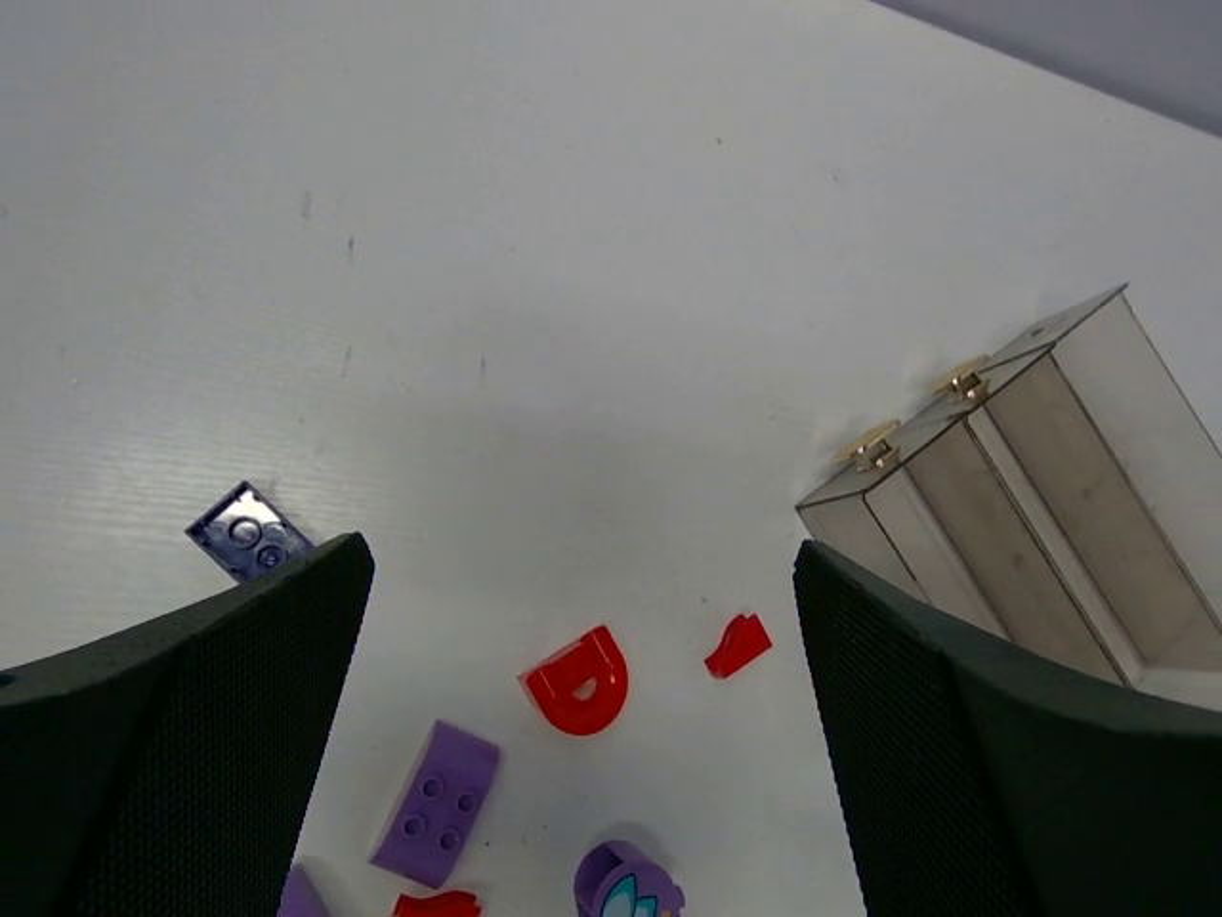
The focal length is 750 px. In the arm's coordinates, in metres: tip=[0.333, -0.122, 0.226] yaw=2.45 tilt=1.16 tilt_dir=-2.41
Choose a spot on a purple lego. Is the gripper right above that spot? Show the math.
Purple lego: pixel (426, 835)
Spot straight below the gripper: (450, 610)
Offset right in the image ≈ -0.006 m
Offset up in the image ≈ -0.092 m
Image right, in the arm's axes = (cos(yaw), sin(yaw)) = (cos(2.45), sin(2.45)) = (-0.770, 0.638)
Image up, in the arm's axes = (-sin(yaw), cos(yaw)) = (-0.638, -0.770)
Move = offset right * image right + offset up * image up = -0.006 * (-0.770, 0.638) + (-0.092) * (-0.638, -0.770) = (0.063, 0.067) m
Target = tip + move = (0.333, -0.122) + (0.063, 0.067) = (0.396, -0.055) m
Distance to move = sqrt(0.063^2 + 0.067^2) = 0.092 m
Lined up (within 0.02 m)? 0.092 >= 0.02, so no
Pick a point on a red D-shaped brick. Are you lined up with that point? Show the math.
Red D-shaped brick: pixel (579, 707)
Spot straight below the gripper: (450, 610)
Offset right in the image ≈ 0.059 m
Offset up in the image ≈ -0.042 m
Image right, in the arm's axes = (cos(yaw), sin(yaw)) = (cos(2.45), sin(2.45)) = (-0.770, 0.638)
Image up, in the arm's axes = (-sin(yaw), cos(yaw)) = (-0.638, -0.770)
Move = offset right * image right + offset up * image up = 0.059 * (-0.770, 0.638) + (-0.042) * (-0.638, -0.770) = (-0.019, 0.070) m
Target = tip + move = (0.333, -0.122) + (-0.019, 0.070) = (0.314, -0.052) m
Distance to move = sqrt((-0.019)^2 + 0.070^2) = 0.073 m
Lined up (within 0.02 m)? 0.073 >= 0.02, so no
